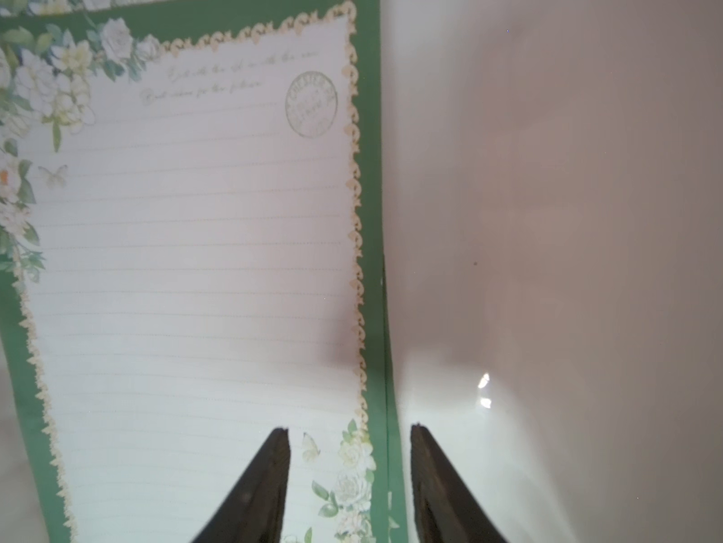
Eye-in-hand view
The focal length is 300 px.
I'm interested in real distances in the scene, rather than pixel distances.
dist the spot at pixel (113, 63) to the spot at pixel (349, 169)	101 mm
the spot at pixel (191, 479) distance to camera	149 mm
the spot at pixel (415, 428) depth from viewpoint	93 mm
